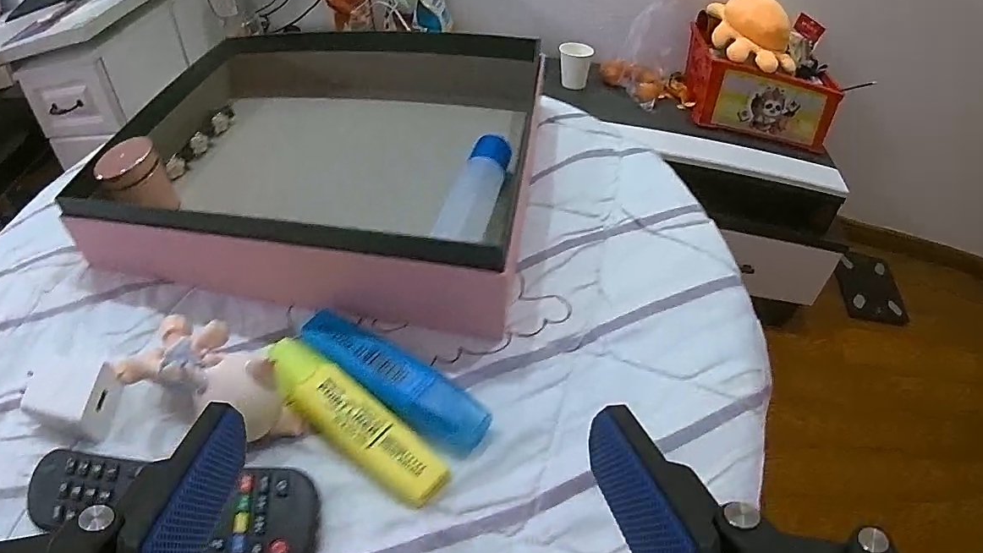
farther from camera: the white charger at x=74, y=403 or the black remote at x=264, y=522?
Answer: the white charger
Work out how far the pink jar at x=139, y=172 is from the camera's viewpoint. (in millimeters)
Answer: about 294 mm
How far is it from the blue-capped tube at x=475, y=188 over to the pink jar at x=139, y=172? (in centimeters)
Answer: about 21 cm
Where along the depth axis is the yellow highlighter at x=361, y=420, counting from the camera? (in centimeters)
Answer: about 21 cm
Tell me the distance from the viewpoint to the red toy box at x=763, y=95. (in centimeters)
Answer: about 82 cm
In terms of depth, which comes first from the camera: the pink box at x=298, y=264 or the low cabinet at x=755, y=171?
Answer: the pink box
